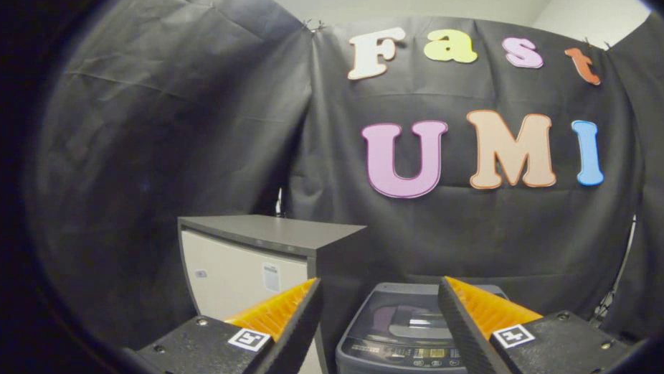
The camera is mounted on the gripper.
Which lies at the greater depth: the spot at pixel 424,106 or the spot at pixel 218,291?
The spot at pixel 424,106.
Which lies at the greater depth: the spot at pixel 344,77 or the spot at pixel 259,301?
The spot at pixel 344,77.
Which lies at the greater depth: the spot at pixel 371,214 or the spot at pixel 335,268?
The spot at pixel 371,214.
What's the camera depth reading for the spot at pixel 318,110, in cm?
Roughly 92.3 centimetres.
